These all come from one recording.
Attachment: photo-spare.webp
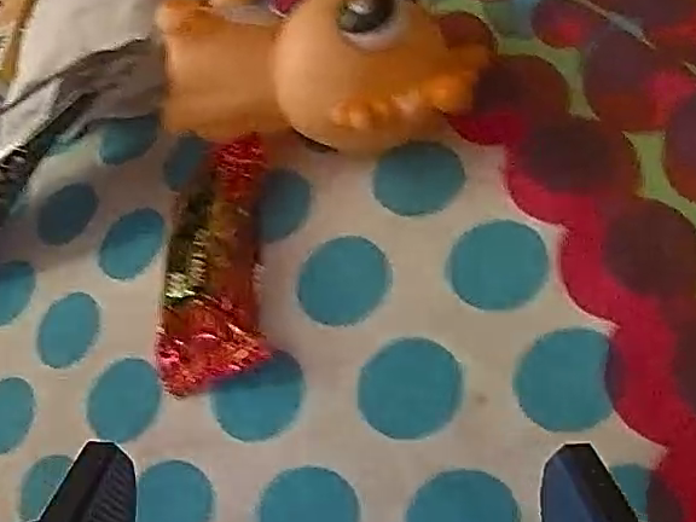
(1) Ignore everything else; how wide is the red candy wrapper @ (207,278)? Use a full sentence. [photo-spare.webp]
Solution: In reality, the red candy wrapper @ (207,278) is 0.024 m wide.
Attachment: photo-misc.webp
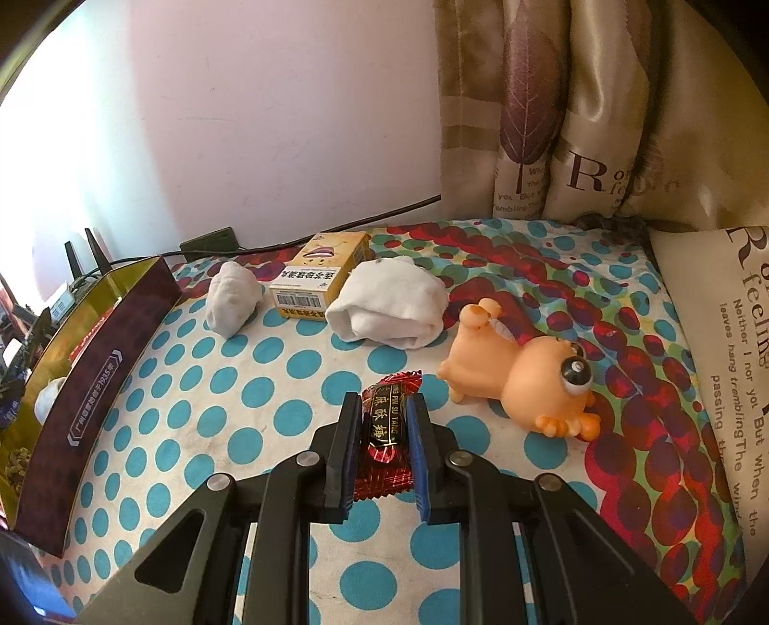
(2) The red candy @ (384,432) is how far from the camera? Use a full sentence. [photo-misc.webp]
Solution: The red candy @ (384,432) appears at a camera distance of 0.105 m.
